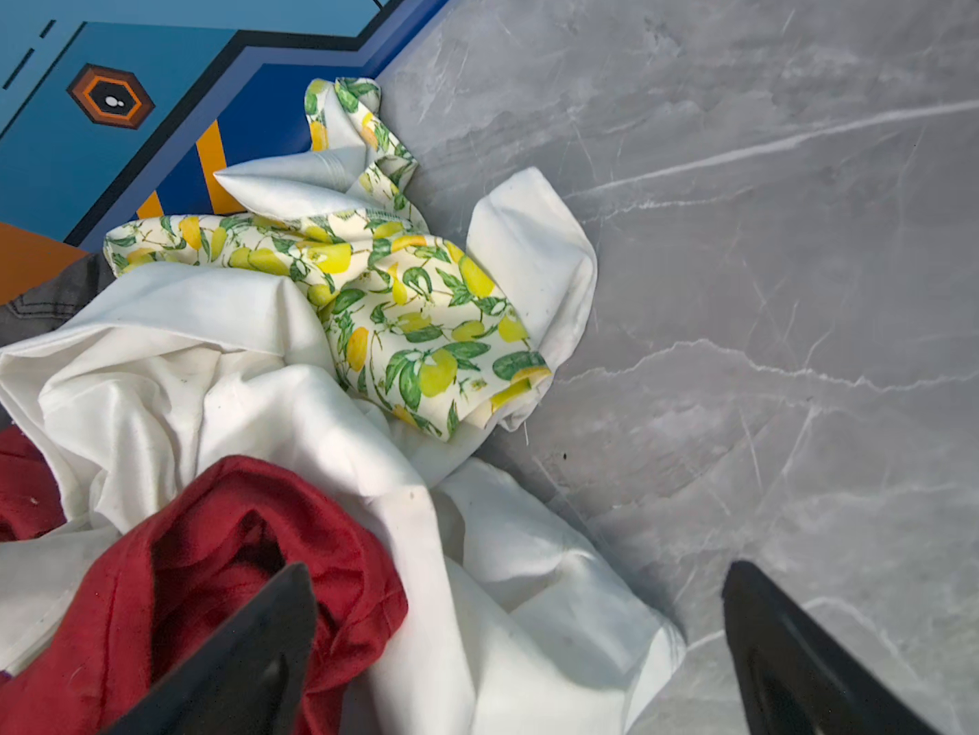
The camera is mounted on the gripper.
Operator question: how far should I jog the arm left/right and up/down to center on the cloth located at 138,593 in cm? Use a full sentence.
Aiming the tool tip at the cloth located at 138,593 without moving forward requires 13.6 centimeters to the left and 7.0 centimeters down.
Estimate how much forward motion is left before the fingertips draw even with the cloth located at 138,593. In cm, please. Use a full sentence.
Depth-wise, along the approach, the cloth located at 138,593 lies in front of the fingers by 4.7 centimeters.
